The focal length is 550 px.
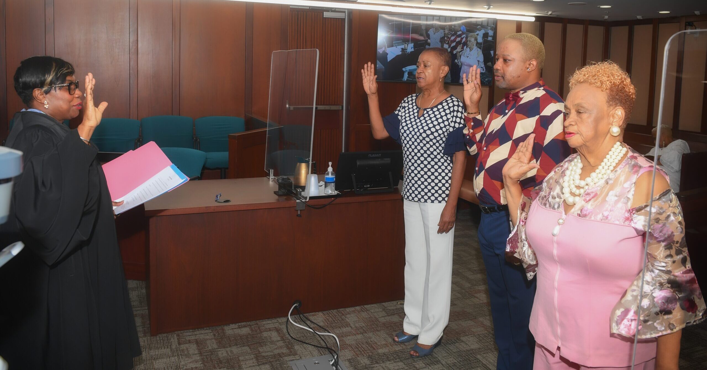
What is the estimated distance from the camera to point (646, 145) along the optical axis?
1.60 metres

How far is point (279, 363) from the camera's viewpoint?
3037 millimetres

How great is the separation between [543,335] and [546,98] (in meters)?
1.06

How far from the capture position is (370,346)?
3268mm

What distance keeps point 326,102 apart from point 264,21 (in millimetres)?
1408

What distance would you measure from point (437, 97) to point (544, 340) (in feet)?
5.26

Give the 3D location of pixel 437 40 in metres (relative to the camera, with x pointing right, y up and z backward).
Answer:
(1.26, 2.19, -8.30)

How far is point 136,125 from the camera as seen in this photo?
6.90 m

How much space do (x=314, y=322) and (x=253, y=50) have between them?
16.6 ft

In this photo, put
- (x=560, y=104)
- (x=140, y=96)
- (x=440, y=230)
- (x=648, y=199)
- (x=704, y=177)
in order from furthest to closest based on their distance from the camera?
(x=140, y=96)
(x=440, y=230)
(x=560, y=104)
(x=704, y=177)
(x=648, y=199)

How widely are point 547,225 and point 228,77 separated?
658 cm

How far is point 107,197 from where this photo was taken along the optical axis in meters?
2.23

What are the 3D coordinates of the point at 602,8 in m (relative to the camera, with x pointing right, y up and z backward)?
(3.75, 2.66, -8.26)

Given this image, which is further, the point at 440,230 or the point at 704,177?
the point at 440,230

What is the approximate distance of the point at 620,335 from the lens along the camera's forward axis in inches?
58.4

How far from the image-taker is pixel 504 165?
7.06ft

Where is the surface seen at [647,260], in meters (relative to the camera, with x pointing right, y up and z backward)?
(0.73, -0.19, -1.36)

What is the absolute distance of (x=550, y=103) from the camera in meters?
2.28

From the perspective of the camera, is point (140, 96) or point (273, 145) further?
point (140, 96)

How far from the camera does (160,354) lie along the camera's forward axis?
3084mm

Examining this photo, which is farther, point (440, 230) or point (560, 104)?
point (440, 230)

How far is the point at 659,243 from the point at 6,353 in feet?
6.99

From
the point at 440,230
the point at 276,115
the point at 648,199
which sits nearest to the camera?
the point at 648,199
